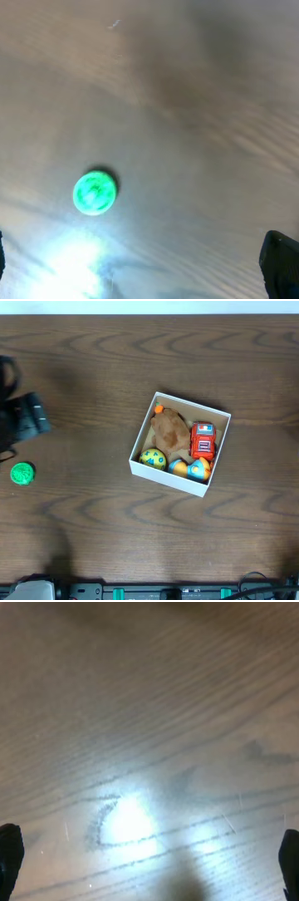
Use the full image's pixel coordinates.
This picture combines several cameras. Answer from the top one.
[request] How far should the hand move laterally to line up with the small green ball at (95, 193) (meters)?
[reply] Left by 0.041 m
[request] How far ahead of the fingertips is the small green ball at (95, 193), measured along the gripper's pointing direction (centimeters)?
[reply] 20.9 cm
